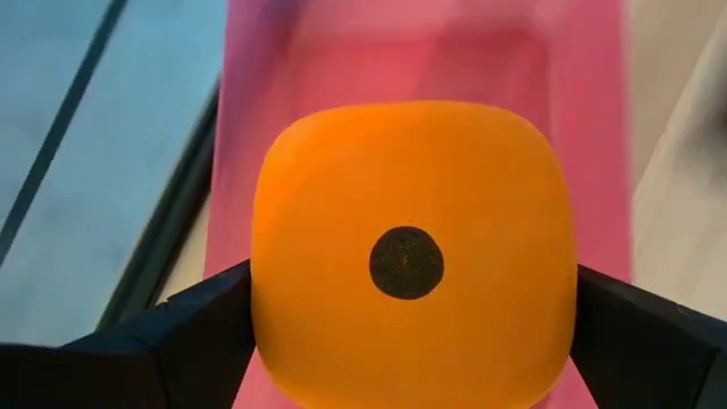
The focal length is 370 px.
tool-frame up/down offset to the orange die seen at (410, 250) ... up by 1.6 centimeters
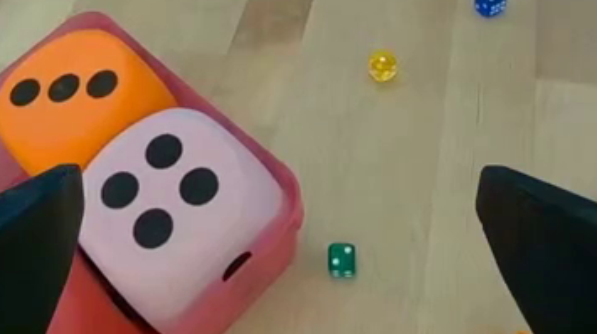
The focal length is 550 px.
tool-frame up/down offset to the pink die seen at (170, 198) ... down by 7.0 centimeters
